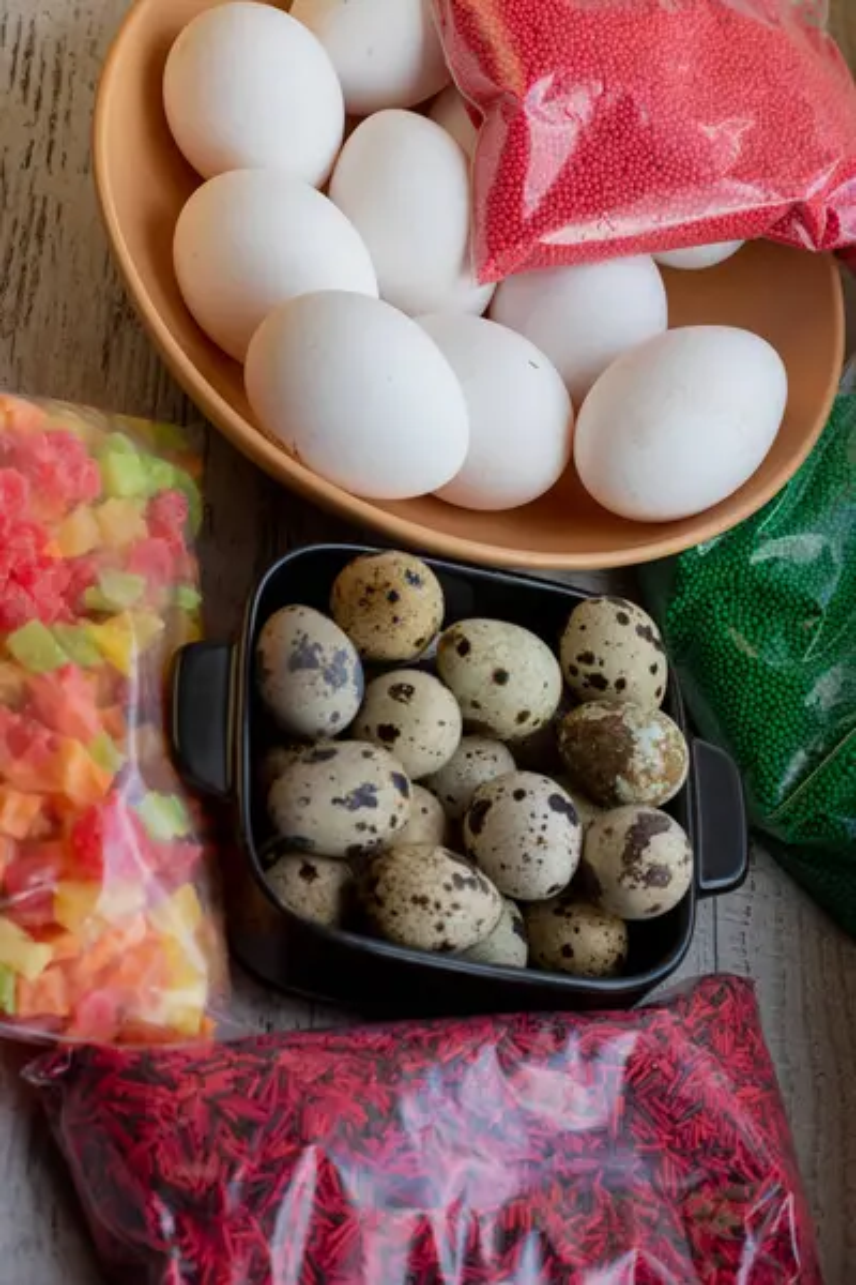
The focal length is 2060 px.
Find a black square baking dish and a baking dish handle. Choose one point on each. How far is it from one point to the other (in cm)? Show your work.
Black square baking dish: pixel (362, 960), depth ≈ 45.9 cm
Baking dish handle: pixel (720, 821), depth ≈ 51.5 cm
Difference across the image ≈ 9.1 cm
Depth difference = 51.5 − 45.9 = 5.6 cm
Total distance = √(difference across the image² + depth difference²) = √(9.1² + 5.6²) = 10.7 cm
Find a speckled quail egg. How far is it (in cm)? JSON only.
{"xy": [341, 799], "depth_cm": 46.3}
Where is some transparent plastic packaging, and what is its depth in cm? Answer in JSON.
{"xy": [446, 1151], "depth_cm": 44.4}
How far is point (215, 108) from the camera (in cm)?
52.9
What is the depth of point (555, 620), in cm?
52.4
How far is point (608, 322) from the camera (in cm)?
55.6
